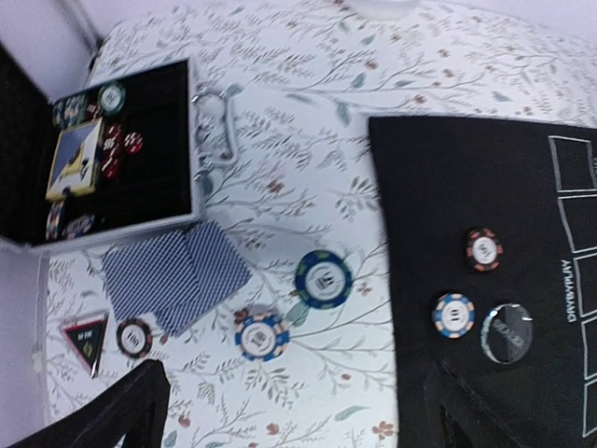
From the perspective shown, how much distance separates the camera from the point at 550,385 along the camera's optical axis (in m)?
0.233

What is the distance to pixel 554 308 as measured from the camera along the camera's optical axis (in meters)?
0.259

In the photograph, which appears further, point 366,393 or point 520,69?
point 520,69

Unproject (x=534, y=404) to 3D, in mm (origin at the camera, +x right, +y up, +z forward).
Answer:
(248, -192, 229)

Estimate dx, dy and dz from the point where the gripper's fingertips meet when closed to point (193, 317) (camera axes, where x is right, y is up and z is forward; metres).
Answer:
(-0.085, -0.029, 0.153)

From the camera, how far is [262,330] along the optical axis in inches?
9.82

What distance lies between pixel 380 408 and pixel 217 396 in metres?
0.144

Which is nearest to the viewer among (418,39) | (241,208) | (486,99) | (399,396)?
(399,396)

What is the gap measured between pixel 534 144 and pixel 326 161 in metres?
0.260

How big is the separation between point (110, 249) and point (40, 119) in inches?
7.89

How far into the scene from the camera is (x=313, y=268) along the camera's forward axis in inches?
8.66

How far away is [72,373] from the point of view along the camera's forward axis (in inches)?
9.73

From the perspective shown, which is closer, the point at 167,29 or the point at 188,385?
the point at 188,385

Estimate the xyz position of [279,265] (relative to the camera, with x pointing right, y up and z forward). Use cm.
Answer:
(-1.5, -4.0, 28.3)

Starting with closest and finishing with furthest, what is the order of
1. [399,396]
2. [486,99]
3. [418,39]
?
[399,396] → [486,99] → [418,39]

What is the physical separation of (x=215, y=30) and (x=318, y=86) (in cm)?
18.2

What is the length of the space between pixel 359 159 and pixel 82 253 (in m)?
0.309

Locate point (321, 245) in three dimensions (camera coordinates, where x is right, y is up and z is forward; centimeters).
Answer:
(2.3, -2.2, 28.8)

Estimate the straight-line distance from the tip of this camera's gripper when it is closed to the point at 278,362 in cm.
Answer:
17.8

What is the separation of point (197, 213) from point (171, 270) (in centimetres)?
5.5

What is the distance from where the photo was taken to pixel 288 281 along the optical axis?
0.913ft

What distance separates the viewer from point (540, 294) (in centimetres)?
26.5

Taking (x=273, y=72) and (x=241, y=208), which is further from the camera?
(x=273, y=72)

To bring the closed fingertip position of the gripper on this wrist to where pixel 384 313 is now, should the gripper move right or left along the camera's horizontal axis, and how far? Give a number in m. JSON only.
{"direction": "right", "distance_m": 0.078}

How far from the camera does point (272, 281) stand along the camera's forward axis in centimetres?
27.8

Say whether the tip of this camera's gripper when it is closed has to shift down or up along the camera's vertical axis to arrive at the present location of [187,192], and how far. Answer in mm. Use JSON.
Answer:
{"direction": "up", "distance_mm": 76}

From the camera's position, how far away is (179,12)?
0.399 meters
